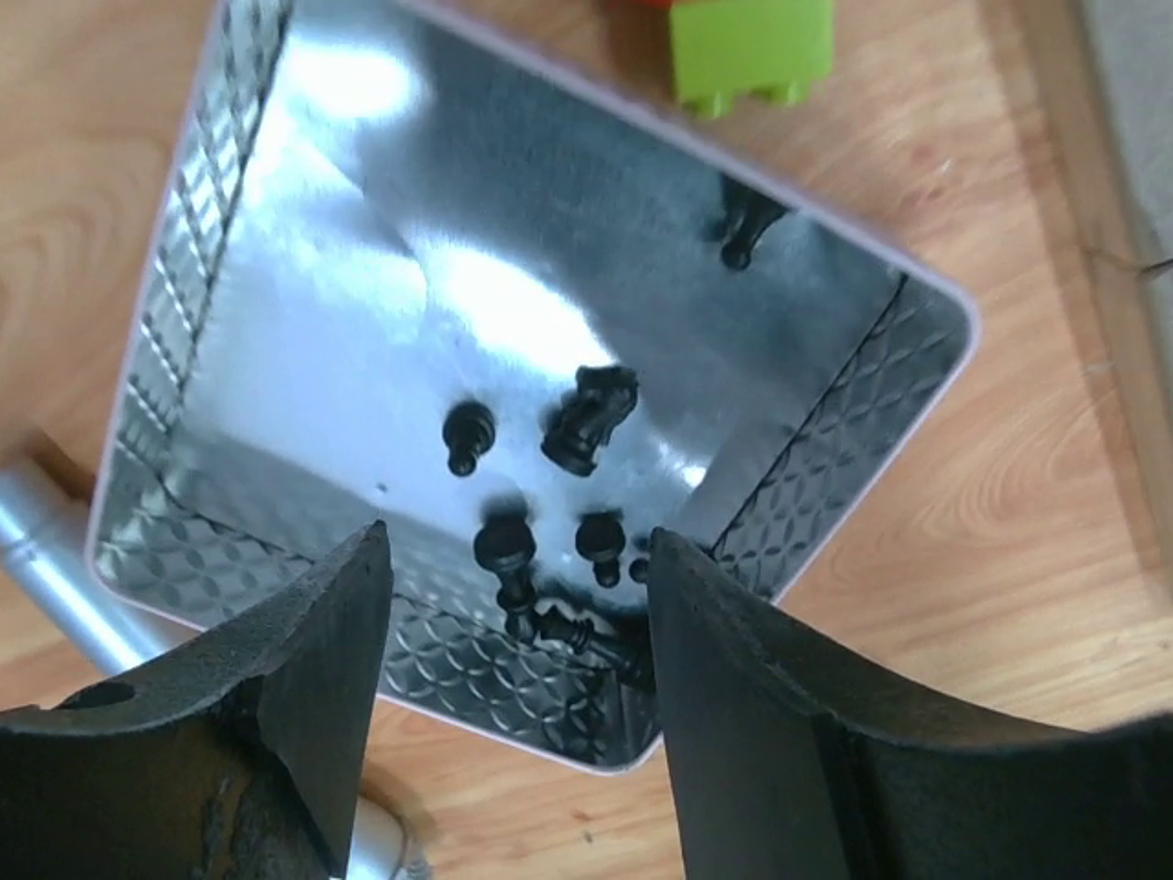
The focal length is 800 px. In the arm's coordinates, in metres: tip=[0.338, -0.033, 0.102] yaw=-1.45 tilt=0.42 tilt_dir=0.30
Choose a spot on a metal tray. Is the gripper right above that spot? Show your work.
Metal tray: pixel (429, 248)
Where the gripper would land: (545, 366)
Gap right in the image ≈ -0.031 m
Gap up in the image ≈ 0.033 m
Image right, in the arm's axes = (cos(yaw), sin(yaw)) = (cos(-1.45), sin(-1.45)) = (0.121, -0.993)
Image up, in the arm's axes = (-sin(yaw), cos(yaw)) = (0.993, 0.121)
Move = gap right × image right + gap up × image up = -0.031 × (0.121, -0.993) + 0.033 × (0.993, 0.121) = (0.029, 0.035) m
Goal = tip + move = (0.338, -0.033) + (0.029, 0.035) = (0.367, 0.002) m
Length of the move = √(0.029² + 0.035²) = 0.045 m
Lined up (within 0.02 m)? 0.045 ≥ 0.02, so no
